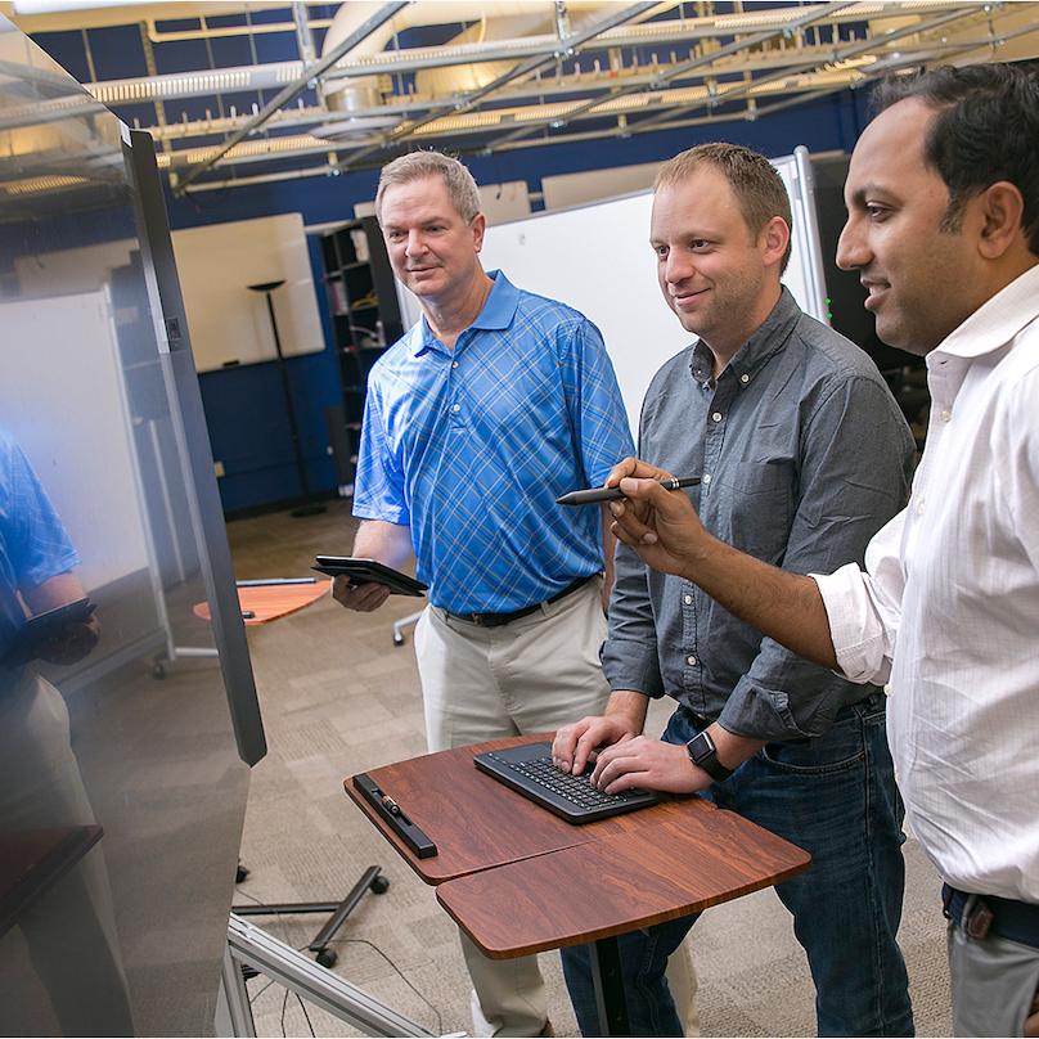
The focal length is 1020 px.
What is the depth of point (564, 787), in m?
1.31
